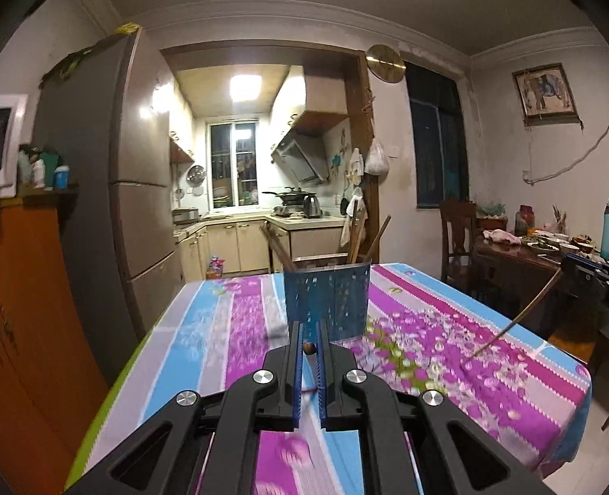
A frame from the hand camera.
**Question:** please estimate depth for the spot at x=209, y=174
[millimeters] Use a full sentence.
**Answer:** The distance between the lens and the spot at x=209, y=174 is 3415 mm.

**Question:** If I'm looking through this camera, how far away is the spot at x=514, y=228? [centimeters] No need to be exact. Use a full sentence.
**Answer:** In this image, the depth of the spot at x=514, y=228 is roughly 172 cm.

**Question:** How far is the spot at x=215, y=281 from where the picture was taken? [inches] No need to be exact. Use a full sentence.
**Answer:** In this image, the depth of the spot at x=215, y=281 is roughly 31 in.

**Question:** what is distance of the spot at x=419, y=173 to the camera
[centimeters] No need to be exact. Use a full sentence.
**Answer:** The depth of the spot at x=419, y=173 is 181 cm.

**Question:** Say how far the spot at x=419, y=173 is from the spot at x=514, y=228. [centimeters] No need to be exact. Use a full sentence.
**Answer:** The real-world distance between the spot at x=419, y=173 and the spot at x=514, y=228 is approximately 110 cm.

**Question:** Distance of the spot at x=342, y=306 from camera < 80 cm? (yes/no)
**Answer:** yes

